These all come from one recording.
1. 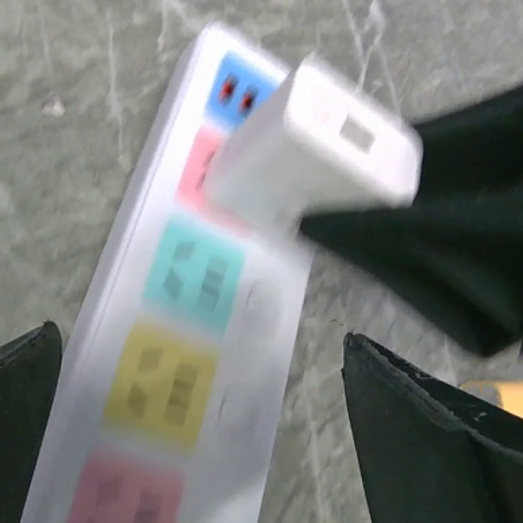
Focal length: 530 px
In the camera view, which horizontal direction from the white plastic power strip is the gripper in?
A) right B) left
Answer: A) right
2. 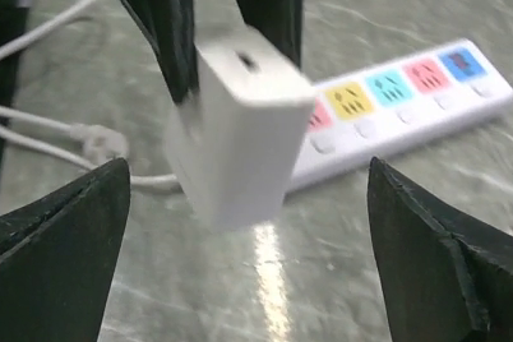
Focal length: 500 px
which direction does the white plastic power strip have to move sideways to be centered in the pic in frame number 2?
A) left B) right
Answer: A) left
